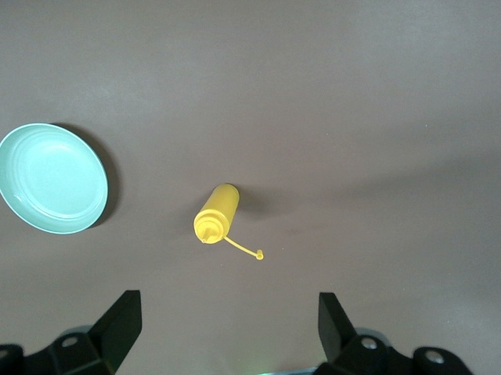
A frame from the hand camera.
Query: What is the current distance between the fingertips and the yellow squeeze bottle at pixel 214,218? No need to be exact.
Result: 24 cm
